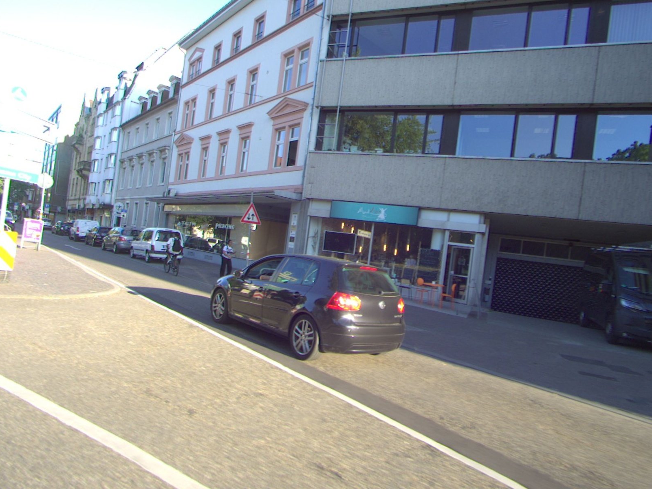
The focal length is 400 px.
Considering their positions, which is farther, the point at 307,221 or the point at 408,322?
the point at 307,221

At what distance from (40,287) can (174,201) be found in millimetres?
19028

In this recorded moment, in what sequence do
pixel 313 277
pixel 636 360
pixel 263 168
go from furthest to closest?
1. pixel 263 168
2. pixel 636 360
3. pixel 313 277

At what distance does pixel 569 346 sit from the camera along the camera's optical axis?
30.3 ft

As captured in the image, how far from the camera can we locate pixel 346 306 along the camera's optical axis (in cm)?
526

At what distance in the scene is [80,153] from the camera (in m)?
59.8

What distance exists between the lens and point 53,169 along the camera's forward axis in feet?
262

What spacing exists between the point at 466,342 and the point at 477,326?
2.29 metres

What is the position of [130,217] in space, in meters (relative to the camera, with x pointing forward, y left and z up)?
(38.91, 18.45, 2.46)

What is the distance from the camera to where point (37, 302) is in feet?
23.9

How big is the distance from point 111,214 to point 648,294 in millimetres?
46419

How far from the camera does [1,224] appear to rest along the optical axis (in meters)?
35.8

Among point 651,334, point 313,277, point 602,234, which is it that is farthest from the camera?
point 602,234

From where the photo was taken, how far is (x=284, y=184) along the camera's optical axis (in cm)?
1985

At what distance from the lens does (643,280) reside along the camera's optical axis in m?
10.8

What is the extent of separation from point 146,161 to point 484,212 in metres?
31.8

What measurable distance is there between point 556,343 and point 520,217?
21.3 feet

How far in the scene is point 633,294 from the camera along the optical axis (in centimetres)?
976

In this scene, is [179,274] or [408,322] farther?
[179,274]

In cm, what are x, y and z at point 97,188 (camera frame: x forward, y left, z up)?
(4999, 2754, 643)

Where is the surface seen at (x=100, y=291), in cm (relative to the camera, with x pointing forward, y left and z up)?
(921, 505, -103)

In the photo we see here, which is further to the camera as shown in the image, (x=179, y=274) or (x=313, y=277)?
(x=179, y=274)

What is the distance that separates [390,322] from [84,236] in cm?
3531
